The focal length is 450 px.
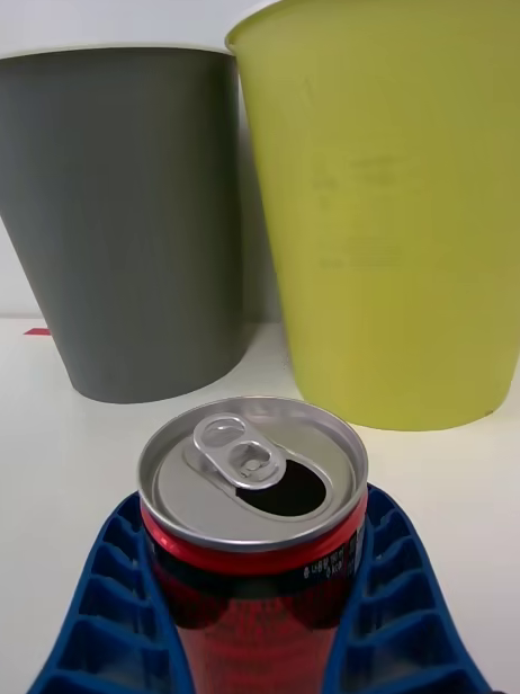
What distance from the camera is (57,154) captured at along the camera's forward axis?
0.826 ft

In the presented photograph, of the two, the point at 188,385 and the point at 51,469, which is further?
the point at 188,385

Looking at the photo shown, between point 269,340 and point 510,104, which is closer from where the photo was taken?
point 510,104

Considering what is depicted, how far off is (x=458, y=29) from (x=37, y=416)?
13.66 inches

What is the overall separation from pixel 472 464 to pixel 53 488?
24.0 centimetres

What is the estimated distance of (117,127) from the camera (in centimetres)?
24.9

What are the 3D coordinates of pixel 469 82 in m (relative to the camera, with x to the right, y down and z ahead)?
(0.087, -0.110, 0.183)

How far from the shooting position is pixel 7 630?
0.582 feet

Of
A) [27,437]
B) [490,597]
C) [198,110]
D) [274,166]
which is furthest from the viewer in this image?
[27,437]

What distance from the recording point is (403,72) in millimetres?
184

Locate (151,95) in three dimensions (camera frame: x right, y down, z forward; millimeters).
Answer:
(-61, -142, 247)

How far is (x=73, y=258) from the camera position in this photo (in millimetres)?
288

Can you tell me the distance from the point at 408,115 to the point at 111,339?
0.764ft

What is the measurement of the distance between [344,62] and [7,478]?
11.52 inches

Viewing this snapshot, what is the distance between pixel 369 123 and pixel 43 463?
0.270 metres

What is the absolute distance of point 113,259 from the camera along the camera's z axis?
288 mm

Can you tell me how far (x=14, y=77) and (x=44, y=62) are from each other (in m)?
0.020

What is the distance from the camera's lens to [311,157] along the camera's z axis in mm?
220

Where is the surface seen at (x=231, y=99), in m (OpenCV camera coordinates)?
(-0.019, -0.166, 0.295)

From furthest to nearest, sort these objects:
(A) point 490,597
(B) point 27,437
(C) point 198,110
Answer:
(B) point 27,437 → (C) point 198,110 → (A) point 490,597

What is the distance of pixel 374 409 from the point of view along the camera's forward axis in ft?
0.912

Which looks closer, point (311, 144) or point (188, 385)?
point (311, 144)

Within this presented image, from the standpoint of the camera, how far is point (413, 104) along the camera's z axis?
0.189m
